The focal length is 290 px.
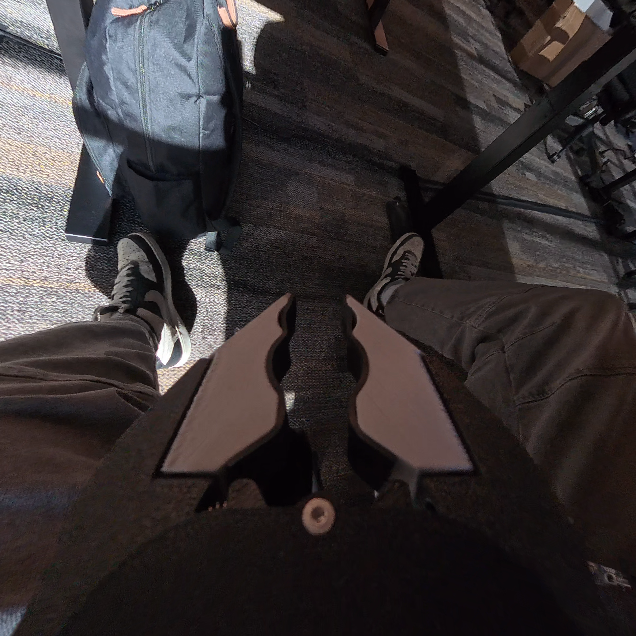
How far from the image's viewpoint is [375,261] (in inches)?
40.50

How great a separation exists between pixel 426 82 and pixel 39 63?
1764mm

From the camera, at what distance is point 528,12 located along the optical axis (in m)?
3.20

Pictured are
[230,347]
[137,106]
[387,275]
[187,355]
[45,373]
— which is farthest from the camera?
[387,275]

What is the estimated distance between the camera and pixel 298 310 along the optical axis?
0.84 metres

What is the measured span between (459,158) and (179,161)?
1.51 metres

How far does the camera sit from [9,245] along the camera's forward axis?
60.6 centimetres

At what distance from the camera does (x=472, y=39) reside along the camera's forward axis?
2317mm

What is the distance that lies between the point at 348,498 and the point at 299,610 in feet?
2.64

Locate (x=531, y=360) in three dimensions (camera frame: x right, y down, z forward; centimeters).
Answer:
(28.6, 5.7, 38.8)

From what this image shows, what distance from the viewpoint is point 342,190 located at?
1085 millimetres

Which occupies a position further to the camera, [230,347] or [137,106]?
[137,106]

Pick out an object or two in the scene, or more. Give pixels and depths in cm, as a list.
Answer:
- black desk leg (68, 50): 53.7 cm
- carpet (313, 187): 103.0 cm

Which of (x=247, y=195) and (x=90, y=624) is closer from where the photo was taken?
(x=90, y=624)

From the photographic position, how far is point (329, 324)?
0.86 m

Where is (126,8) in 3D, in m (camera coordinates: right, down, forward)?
(-0.271, -0.439, 0.434)

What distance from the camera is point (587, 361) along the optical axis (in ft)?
1.11

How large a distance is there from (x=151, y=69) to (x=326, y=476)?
2.787 feet
